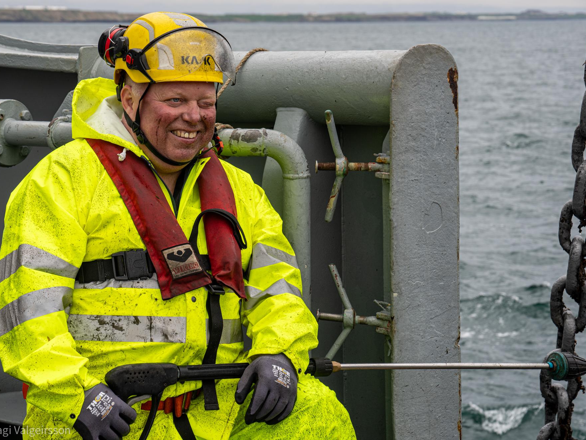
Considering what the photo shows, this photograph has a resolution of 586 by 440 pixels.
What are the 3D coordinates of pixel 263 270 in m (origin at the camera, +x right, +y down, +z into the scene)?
(-0.10, 0.18, 2.78)

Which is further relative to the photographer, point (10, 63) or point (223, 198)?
point (10, 63)

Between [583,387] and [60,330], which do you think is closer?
[60,330]

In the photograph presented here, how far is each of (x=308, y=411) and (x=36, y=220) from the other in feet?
3.51

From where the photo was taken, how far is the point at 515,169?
21.8m

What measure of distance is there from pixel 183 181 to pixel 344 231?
105 cm

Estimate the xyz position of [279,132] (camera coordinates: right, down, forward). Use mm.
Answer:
(-54, -348, 3110)

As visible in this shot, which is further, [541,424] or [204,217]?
[541,424]

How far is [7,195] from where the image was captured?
4538 millimetres

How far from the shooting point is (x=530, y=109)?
30847mm

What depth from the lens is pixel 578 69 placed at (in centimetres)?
4469

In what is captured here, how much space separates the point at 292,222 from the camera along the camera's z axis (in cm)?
316

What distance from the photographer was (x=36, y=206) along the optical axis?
7.90 feet

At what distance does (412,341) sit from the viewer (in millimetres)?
3021

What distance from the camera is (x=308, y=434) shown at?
8.37ft

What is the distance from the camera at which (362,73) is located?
3.07m

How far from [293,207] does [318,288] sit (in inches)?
19.5

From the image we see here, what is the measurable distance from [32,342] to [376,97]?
5.15 feet

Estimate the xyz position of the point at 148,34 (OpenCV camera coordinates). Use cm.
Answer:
(-48, -61, 258)

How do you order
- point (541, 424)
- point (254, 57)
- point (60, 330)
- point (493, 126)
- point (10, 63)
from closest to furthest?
1. point (60, 330)
2. point (254, 57)
3. point (10, 63)
4. point (541, 424)
5. point (493, 126)

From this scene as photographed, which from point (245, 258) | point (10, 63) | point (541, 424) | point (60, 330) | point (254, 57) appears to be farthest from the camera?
point (541, 424)

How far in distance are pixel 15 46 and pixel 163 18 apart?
232cm

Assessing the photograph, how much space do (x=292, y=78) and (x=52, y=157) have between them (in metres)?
1.14
